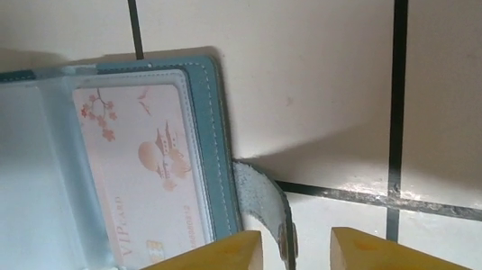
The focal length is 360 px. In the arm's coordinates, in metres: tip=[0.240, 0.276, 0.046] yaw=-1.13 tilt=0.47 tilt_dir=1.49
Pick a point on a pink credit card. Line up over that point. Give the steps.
Pink credit card: at (142, 167)
Spot straight below the gripper: (335, 193)
Offset right in the picture ≈ -0.079 m
Offset up in the picture ≈ 0.002 m
Picture right, in the arm's axes = (cos(yaw), sin(yaw)) = (cos(-1.13), sin(-1.13)) = (0.427, -0.904)
Picture up, in the arm's axes = (-sin(yaw), cos(yaw)) = (0.904, 0.427)
Move = offset right × picture right + offset up × picture up = -0.079 × (0.427, -0.904) + 0.002 × (0.904, 0.427) = (-0.032, 0.072) m
New position = tip + move = (0.240, 0.276) + (-0.032, 0.072) = (0.208, 0.348) m
Length of the move = √((-0.032)² + 0.072²) = 0.079 m
Already lined up (within 0.02 m)? 0.079 ≥ 0.02, so no
